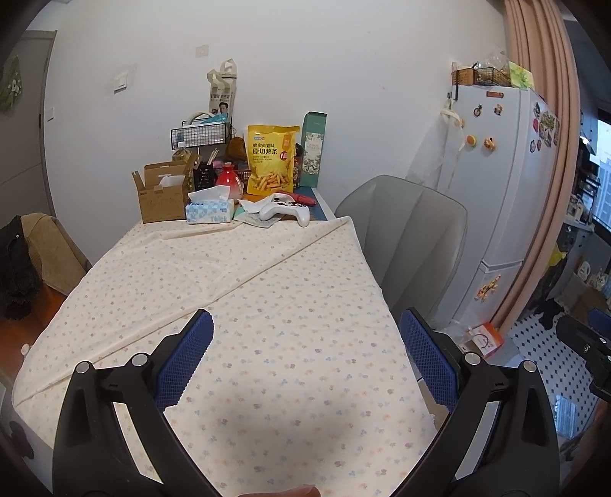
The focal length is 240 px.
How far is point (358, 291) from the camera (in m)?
0.457
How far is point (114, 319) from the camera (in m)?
0.307
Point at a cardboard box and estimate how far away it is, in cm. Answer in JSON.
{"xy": [162, 195], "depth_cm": 62.2}
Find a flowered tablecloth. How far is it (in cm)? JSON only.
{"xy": [267, 306], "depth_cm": 40.2}
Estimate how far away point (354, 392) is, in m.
0.267
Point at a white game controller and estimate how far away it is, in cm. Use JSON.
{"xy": [285, 210], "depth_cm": 70.4}
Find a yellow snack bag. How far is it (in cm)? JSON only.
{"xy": [271, 161], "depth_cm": 86.7}
